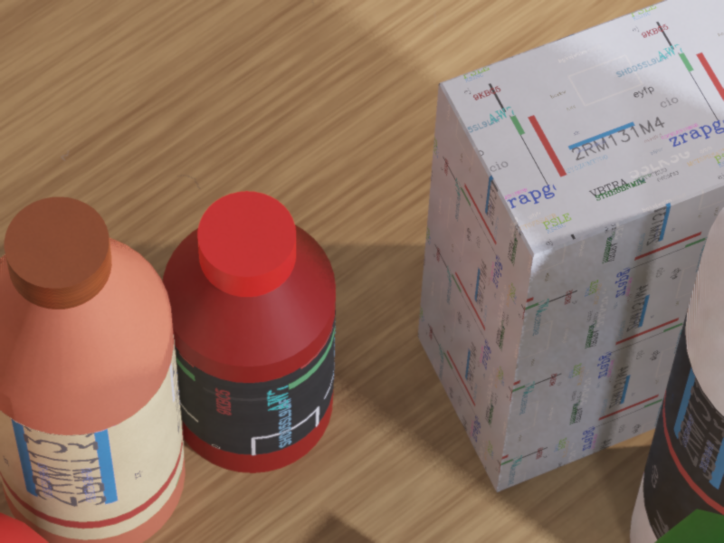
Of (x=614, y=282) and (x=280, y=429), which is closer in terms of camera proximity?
(x=614, y=282)

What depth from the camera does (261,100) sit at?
99.4 cm

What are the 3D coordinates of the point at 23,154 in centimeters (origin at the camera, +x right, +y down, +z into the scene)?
(-12.1, -4.2, 98.2)

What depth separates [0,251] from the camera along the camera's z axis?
963 mm

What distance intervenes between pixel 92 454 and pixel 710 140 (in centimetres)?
21.1

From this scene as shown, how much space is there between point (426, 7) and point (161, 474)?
22.9 cm

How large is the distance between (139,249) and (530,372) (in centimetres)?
18.0

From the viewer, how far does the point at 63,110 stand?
991mm

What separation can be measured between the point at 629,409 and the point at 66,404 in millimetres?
203

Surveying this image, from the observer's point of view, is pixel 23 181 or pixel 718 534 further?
pixel 23 181

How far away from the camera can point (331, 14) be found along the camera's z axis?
101.3 cm

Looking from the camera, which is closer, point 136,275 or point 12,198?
point 136,275

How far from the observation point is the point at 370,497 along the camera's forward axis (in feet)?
3.020

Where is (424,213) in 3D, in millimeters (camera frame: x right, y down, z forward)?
(22, -21, 973)

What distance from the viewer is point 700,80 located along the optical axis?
806 millimetres

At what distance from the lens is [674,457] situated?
2.700ft

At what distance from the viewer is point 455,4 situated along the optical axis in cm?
101.6
